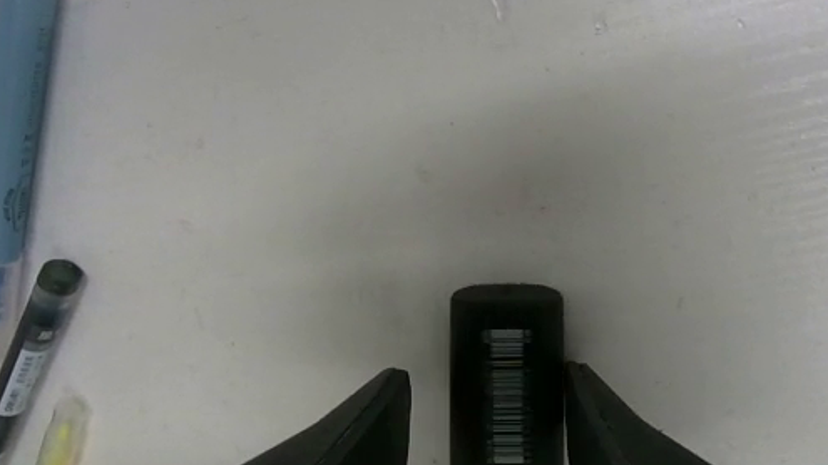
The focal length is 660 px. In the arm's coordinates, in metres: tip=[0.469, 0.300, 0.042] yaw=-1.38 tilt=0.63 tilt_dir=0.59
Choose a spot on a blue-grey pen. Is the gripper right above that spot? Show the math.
Blue-grey pen: pixel (25, 0)
Spot straight below the gripper: (486, 379)
Gap right in the image: about -0.104 m
Gap up in the image: about 0.083 m
Image right, in the arm's axes = (cos(yaw), sin(yaw)) = (cos(-1.38), sin(-1.38)) = (0.190, -0.982)
Image up, in the arm's axes = (-sin(yaw), cos(yaw)) = (0.982, 0.190)
Move = gap right * image right + gap up * image up = -0.104 * (0.190, -0.982) + 0.083 * (0.982, 0.190) = (0.062, 0.118) m
Goal = tip + move = (0.469, 0.300) + (0.062, 0.118) = (0.531, 0.418) m
Length of the move = sqrt(0.062^2 + 0.118^2) = 0.133 m
Lined up (within 0.02 m)? 0.133 >= 0.02, so no
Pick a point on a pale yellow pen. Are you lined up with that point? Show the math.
Pale yellow pen: pixel (66, 432)
Spot straight below the gripper: (486, 379)
Gap right in the image: about -0.134 m
Gap up in the image: about -0.033 m
Image right, in the arm's axes = (cos(yaw), sin(yaw)) = (cos(-1.38), sin(-1.38)) = (0.190, -0.982)
Image up, in the arm's axes = (-sin(yaw), cos(yaw)) = (0.982, 0.190)
Move = gap right * image right + gap up * image up = -0.134 * (0.190, -0.982) + (-0.033) * (0.982, 0.190) = (-0.058, 0.125) m
Goal = tip + move = (0.469, 0.300) + (-0.058, 0.125) = (0.411, 0.425) m
Length of the move = sqrt((-0.058)^2 + 0.125^2) = 0.138 m
Lined up (within 0.02 m)? 0.138 >= 0.02, so no
